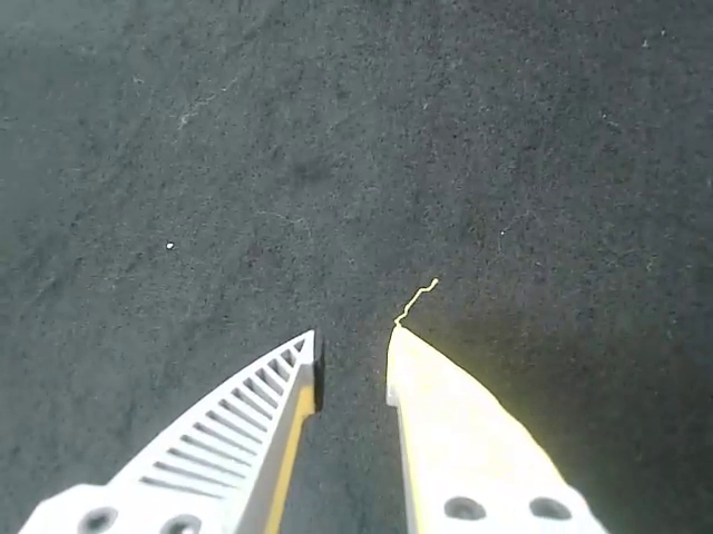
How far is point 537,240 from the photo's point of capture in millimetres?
162

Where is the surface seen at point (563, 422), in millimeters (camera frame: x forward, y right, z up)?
(149, 64, -47)

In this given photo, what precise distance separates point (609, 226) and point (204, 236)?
14.0 centimetres

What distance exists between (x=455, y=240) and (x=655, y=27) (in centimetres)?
9.9

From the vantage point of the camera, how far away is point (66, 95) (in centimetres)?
22.1

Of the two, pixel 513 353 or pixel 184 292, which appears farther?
pixel 184 292

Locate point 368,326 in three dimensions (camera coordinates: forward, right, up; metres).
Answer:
(0.170, 0.008, -0.022)

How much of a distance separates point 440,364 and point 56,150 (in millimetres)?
190

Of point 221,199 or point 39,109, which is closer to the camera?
point 221,199

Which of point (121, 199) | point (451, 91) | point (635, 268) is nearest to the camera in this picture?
point (635, 268)

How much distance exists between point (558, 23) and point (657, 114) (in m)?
0.046

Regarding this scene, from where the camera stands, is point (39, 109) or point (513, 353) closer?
point (513, 353)

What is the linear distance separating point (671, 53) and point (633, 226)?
61 millimetres

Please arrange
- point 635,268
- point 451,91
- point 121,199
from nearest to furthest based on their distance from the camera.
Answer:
1. point 635,268
2. point 451,91
3. point 121,199

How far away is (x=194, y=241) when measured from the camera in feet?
0.632

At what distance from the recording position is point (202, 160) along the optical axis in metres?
0.200

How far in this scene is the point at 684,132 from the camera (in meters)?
0.160

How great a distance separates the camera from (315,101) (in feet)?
0.638

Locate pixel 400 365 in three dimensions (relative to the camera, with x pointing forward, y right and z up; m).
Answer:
(0.113, 0.012, -0.023)

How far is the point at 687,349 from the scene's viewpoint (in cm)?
14.6

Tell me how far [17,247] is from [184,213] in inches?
2.98

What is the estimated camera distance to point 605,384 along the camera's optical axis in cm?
14.9

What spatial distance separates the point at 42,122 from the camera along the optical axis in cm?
22.1
